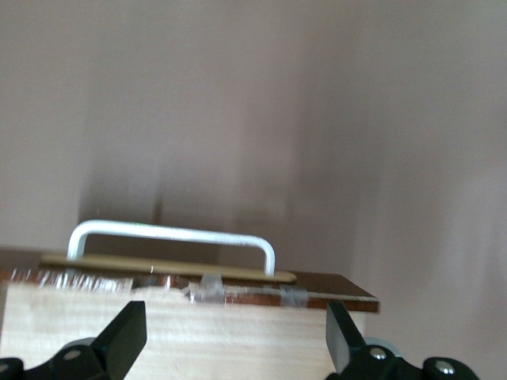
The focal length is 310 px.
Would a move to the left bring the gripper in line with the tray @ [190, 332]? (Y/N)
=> Y
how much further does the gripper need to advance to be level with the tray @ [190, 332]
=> In the gripper's forward direction, the gap from the tips to the tray @ [190, 332] measures 0.12 metres.
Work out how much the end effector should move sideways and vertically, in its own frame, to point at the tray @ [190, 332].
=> The in-plane displacement from the gripper axis to the tray @ [190, 332] amounts to 0.05 metres to the left and 0.08 metres down.
